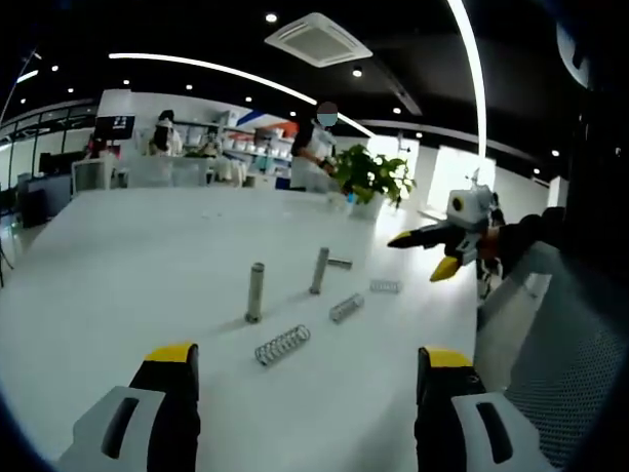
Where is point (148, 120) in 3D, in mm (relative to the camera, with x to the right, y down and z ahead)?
(-3303, -2364, 2925)

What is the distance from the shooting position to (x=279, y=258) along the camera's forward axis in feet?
1.147

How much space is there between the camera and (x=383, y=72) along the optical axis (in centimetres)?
241.8

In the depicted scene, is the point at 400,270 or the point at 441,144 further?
the point at 441,144

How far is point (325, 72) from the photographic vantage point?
112.54 inches

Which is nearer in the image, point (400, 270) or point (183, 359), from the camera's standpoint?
point (183, 359)

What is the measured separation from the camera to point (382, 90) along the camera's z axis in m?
3.102

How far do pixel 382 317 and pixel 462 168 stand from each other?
4729 mm

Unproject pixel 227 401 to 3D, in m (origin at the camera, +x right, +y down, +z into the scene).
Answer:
(-0.057, 0.107, 0.103)

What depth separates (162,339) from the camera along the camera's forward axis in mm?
132

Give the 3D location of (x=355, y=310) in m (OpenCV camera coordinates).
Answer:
(0.049, 0.088, 0.246)

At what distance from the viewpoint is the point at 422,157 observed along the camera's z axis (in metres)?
4.224

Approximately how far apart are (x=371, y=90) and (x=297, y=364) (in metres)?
4.239

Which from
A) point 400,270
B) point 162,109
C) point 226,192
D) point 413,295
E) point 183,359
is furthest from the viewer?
point 162,109

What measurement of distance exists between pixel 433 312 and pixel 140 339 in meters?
0.350

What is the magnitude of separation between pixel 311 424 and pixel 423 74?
11.613ft

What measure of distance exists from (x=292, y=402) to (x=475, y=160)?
4.950m

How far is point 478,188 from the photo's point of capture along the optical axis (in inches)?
11.23

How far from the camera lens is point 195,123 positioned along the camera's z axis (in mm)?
3500

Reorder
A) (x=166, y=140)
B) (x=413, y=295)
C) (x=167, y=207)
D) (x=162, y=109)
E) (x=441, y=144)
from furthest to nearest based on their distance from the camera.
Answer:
1. (x=441, y=144)
2. (x=162, y=109)
3. (x=166, y=140)
4. (x=167, y=207)
5. (x=413, y=295)

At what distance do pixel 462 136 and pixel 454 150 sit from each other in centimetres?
39.1

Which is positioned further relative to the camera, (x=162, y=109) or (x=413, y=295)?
(x=162, y=109)

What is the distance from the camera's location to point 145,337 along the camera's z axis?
0.411ft
